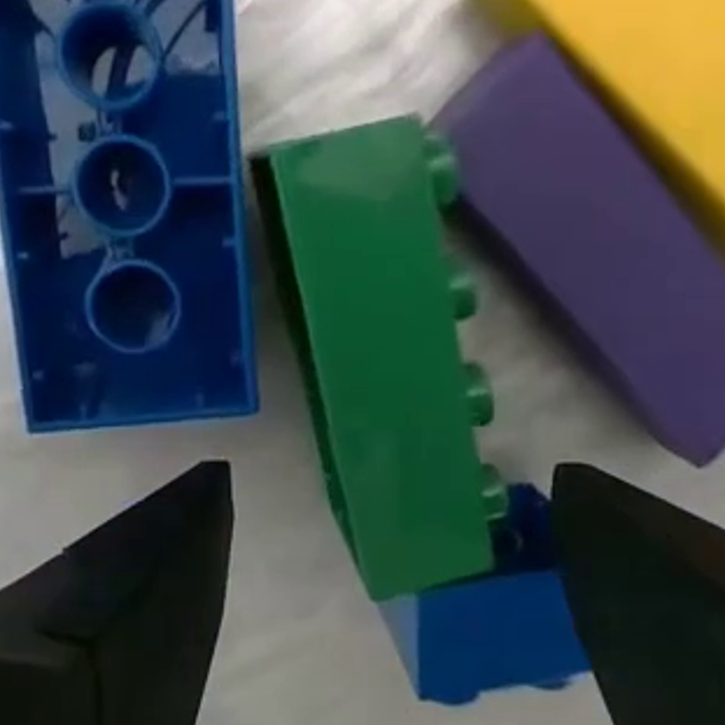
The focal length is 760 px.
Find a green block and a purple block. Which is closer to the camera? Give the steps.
Green block: pixel (357, 185), depth: about 9.2 cm
Purple block: pixel (576, 210), depth: about 11.5 cm
Comparison: 9.2 < 11.5
Closer to the camera: green block
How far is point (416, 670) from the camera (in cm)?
11.5
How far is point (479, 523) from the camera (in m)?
0.106
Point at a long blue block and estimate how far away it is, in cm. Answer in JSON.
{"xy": [103, 15], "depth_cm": 9.7}
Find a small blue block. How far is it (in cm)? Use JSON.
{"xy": [483, 630], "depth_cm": 11.3}
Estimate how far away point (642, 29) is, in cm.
10.9
